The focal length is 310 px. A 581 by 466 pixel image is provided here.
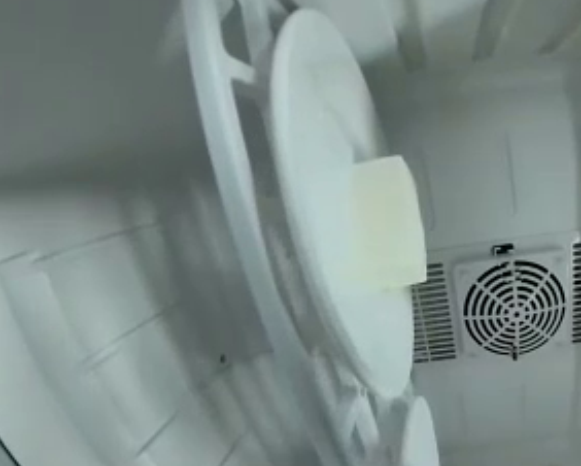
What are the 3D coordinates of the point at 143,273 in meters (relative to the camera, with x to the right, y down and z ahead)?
(-0.107, 0.025, 0.234)

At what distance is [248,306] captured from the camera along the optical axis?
0.29 meters

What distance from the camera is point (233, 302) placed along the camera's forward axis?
0.29 m

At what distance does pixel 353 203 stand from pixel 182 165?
185 mm

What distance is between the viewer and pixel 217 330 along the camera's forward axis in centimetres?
27.5

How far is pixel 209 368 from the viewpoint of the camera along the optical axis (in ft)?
0.84

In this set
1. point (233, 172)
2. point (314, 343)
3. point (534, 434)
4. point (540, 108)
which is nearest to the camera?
point (233, 172)

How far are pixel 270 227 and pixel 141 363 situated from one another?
0.619ft

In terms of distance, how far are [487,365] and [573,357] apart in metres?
0.08

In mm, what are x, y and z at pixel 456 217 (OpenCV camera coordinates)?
(113, -16, 201)

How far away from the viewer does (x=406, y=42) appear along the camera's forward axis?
145 millimetres

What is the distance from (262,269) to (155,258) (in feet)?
0.66

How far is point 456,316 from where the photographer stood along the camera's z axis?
0.21 metres

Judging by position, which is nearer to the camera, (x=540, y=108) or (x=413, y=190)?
(x=413, y=190)

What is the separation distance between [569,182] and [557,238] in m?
0.04

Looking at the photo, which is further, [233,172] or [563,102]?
[563,102]

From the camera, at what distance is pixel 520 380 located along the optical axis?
0.19m

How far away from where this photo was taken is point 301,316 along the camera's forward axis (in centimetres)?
9.1

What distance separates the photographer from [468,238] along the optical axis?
7.82 inches

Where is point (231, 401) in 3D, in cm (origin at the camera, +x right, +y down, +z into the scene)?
(-6.0, 14.4, 26.1)

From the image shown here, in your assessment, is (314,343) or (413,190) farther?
(413,190)

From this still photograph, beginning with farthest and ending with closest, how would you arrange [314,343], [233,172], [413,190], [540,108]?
1. [540,108]
2. [413,190]
3. [314,343]
4. [233,172]
